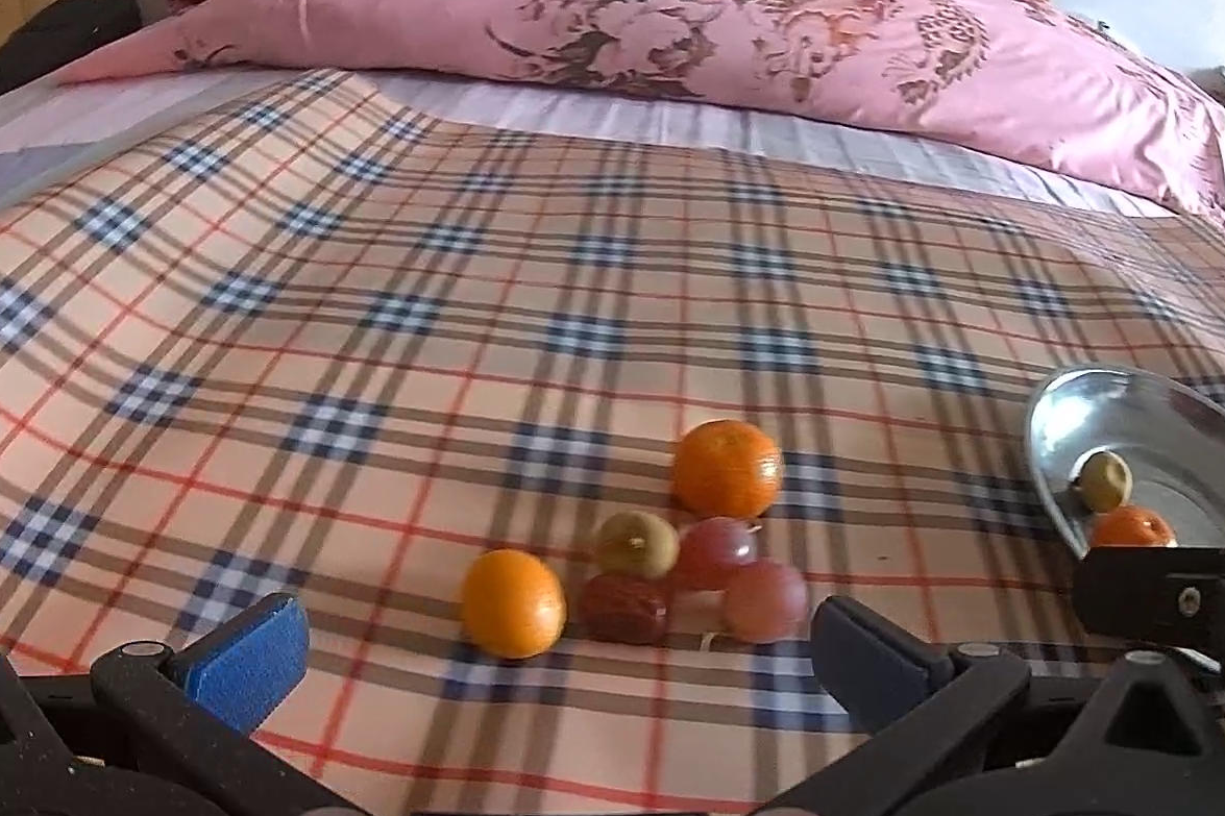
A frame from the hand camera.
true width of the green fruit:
3.0 cm
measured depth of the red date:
24.9 cm
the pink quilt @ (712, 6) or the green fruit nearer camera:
The green fruit
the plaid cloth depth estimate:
38.1 cm
